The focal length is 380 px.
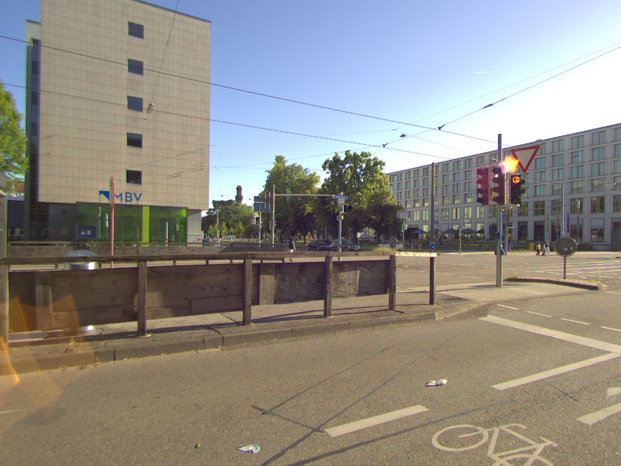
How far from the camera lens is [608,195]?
2781 inches

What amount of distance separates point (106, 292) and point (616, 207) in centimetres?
8820

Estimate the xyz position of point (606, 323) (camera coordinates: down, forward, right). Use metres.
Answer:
(1.52, 6.49, 5.19)

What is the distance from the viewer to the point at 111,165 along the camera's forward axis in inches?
1403

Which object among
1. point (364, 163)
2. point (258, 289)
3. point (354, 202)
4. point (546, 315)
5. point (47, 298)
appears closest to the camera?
point (47, 298)

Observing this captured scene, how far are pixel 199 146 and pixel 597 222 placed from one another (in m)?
74.8

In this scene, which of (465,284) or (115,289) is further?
(465,284)

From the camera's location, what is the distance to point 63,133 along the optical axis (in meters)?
33.9

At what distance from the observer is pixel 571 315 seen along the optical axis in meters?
7.20

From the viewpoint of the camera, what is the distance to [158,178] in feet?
123

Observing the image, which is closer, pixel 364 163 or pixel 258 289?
pixel 258 289

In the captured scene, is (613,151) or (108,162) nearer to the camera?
(108,162)

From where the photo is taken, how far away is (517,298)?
8.78 metres

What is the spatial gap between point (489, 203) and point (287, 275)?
766cm

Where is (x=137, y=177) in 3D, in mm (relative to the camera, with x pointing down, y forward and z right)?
(-5504, 40806, -18019)

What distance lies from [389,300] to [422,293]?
2.59m

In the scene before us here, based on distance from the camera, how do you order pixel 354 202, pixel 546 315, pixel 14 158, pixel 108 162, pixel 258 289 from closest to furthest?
pixel 258 289, pixel 546 315, pixel 14 158, pixel 108 162, pixel 354 202

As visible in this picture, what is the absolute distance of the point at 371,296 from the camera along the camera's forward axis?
339 inches

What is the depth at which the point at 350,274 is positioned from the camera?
22.2ft

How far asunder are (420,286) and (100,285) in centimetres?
812

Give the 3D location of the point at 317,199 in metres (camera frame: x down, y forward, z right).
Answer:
(-5.88, 69.41, 1.24)

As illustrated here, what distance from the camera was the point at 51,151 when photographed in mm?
33496

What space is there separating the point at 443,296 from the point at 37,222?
49.5 metres
